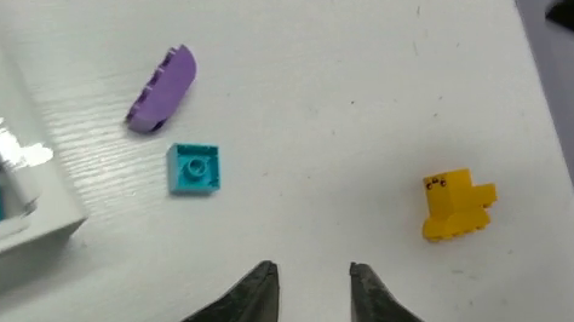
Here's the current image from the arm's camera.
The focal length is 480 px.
If a pan meant to centre the small teal square plastic brick at column 193, row 164 went the wrong way, which edge of the view would the small teal square plastic brick at column 193, row 164 drift toward, left or right?
A. right
B. left
B. left
From the camera's view, to which side is the purple lego at column 159, row 101 displaced from the gripper, left or right?
A. left
B. right
A. left
